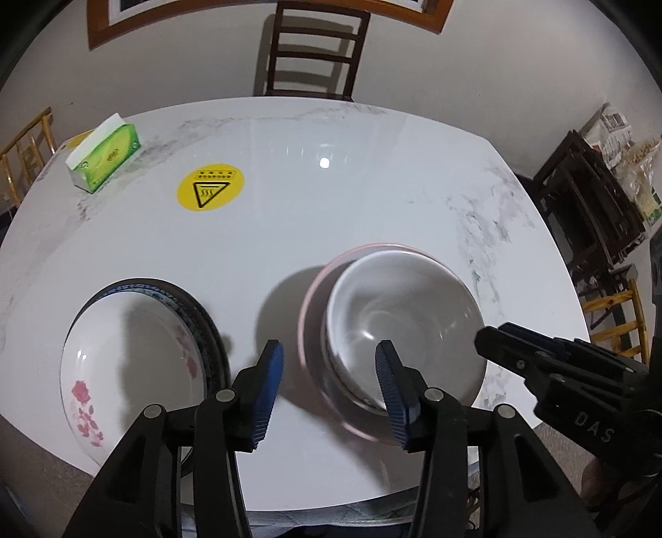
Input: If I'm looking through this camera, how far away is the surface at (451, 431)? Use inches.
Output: 2.2
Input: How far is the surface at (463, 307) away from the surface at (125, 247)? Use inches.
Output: 14.5
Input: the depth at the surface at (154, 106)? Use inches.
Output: 28.8
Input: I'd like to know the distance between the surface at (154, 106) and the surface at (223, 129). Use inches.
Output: 33.7
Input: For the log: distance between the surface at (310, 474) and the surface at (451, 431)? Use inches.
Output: 7.3
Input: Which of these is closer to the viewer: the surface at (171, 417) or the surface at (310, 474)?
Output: surface at (171, 417)
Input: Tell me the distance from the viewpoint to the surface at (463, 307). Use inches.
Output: 6.6
